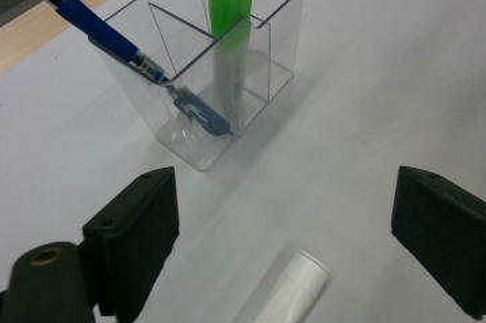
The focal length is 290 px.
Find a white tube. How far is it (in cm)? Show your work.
Pixel: (303, 279)
Edges: (276, 285), (309, 306)
Apparent size = sqrt((309 - 276)**2 + (306 - 285)**2) = 39 px
True size ~ 2.2 cm
Distance = focal length * true size / apparent size = 290 * 2.2 / 39 = 16.4 cm
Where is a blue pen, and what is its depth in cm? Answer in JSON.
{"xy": [206, 114], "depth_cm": 18.0}
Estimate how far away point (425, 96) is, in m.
0.256
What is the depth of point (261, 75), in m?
0.211
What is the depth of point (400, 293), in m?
0.187
